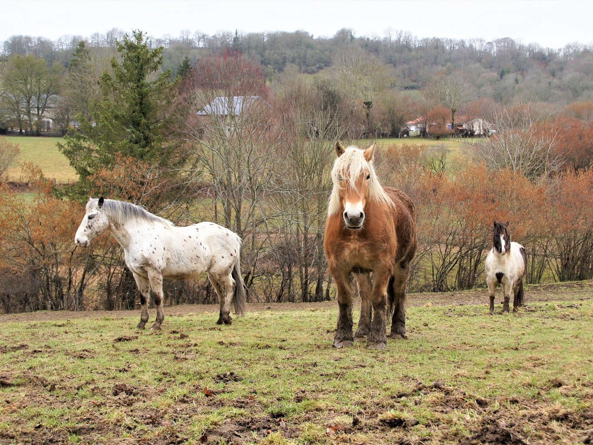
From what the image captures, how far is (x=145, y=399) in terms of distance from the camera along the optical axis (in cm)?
510

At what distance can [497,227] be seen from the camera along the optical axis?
11.9 metres

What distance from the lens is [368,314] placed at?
25.1 feet

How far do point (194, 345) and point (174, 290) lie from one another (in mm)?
18568

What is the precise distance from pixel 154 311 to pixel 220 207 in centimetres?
1223

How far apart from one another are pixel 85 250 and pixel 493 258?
1814 centimetres

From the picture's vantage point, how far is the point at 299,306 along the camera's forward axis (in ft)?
64.5

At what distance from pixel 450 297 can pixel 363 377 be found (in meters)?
16.4

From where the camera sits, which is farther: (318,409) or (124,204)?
(124,204)

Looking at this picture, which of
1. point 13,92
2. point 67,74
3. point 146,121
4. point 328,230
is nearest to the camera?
point 328,230

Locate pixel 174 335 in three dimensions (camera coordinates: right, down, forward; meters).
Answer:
(-1.99, 1.84, 8.73)

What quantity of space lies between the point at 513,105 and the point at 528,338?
46730 millimetres

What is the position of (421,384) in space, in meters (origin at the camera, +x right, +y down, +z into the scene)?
(1.24, 1.61, 5.13)

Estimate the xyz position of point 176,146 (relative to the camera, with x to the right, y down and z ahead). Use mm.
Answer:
(-6207, -3978, 27847)

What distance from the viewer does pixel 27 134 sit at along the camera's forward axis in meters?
68.6

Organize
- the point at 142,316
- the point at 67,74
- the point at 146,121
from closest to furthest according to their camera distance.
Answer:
the point at 142,316
the point at 146,121
the point at 67,74

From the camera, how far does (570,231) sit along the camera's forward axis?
99.2ft

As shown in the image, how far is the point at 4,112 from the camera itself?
66414 mm

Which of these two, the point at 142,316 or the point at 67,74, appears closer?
the point at 142,316

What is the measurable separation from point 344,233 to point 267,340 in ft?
7.58

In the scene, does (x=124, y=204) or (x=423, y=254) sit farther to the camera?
(x=423, y=254)

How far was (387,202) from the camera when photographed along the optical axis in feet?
24.4

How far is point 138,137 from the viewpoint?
1064 inches
